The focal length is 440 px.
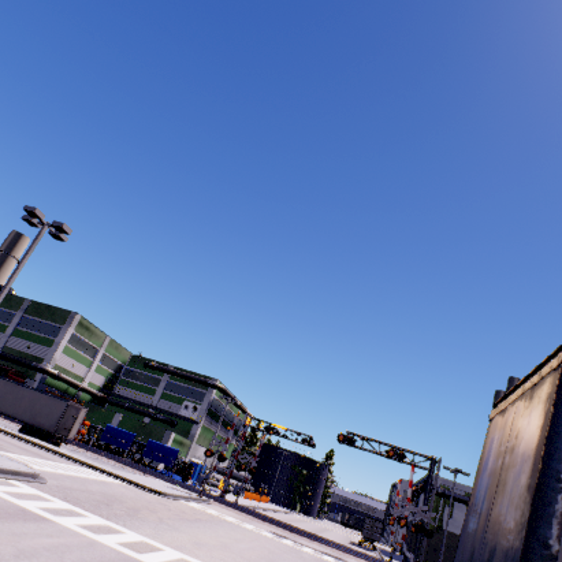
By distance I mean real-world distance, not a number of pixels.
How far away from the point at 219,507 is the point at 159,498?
34.7 feet

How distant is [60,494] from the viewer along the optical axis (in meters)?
15.7

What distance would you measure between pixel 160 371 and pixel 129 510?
52975mm

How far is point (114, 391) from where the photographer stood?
228ft

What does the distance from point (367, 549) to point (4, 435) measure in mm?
45185

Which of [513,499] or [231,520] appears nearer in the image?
[513,499]

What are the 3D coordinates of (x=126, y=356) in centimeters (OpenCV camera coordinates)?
(-2554, 1286, 7122)

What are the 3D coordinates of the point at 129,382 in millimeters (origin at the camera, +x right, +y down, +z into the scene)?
(-24765, 16911, 69987)

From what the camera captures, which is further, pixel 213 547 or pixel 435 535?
pixel 435 535

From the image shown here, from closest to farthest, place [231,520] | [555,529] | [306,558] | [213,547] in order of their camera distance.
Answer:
[555,529] → [213,547] → [306,558] → [231,520]

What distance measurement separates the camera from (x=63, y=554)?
352 inches

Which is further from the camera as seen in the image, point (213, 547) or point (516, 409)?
point (213, 547)

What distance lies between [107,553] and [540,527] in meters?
10.6

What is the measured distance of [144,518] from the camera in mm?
16834

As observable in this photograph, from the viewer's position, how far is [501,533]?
12.4ft

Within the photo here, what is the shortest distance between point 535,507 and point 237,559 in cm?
1521

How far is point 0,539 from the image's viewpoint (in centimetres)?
848

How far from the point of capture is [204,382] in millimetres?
66182

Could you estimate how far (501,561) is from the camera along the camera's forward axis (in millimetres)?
3541

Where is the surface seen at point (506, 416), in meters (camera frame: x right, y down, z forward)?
(2.65, 1.62, 5.05)

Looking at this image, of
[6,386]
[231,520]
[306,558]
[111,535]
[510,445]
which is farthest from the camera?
[6,386]

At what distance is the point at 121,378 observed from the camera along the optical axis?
70.5 metres

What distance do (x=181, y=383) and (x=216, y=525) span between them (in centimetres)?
4743
